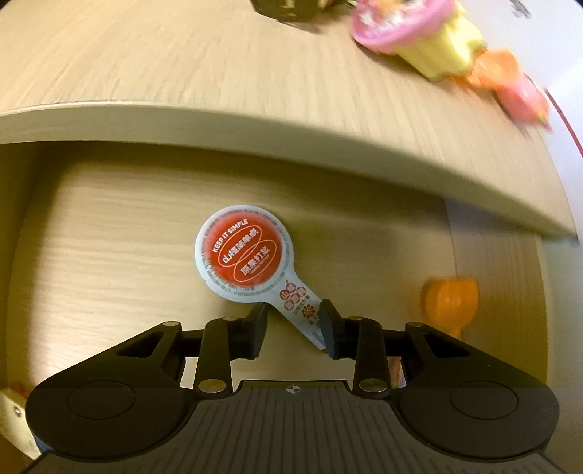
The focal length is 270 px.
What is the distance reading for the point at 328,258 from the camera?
0.153m

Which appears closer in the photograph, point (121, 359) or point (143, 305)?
point (121, 359)

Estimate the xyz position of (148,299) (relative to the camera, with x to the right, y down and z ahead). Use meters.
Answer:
(-0.068, 0.027, 0.115)

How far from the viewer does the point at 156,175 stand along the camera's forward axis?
0.135 metres

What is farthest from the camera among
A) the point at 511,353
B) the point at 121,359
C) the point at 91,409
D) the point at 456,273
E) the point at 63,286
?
the point at 456,273

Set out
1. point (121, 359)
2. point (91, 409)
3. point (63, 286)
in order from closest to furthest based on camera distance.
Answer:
1. point (91, 409)
2. point (121, 359)
3. point (63, 286)

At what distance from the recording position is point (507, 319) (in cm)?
13.2

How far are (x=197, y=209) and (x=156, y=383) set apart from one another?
0.097 metres

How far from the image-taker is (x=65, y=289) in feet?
0.331

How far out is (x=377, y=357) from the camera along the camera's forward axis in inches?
2.85

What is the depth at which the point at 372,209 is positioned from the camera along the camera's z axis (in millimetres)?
173

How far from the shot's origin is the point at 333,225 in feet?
0.524

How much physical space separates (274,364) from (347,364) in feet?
0.141

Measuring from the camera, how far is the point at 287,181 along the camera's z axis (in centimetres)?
15.9

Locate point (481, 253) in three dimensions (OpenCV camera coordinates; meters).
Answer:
(0.137, 0.008, 0.160)

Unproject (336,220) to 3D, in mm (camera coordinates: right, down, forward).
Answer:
(27, -13, 161)

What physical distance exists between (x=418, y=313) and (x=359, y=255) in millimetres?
58

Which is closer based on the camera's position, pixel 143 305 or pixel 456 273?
pixel 143 305

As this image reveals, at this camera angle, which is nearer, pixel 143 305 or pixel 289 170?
pixel 143 305

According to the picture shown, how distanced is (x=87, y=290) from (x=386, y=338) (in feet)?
0.446

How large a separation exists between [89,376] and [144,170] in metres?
0.116

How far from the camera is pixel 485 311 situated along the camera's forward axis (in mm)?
151

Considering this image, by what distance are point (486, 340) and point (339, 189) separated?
0.152 metres
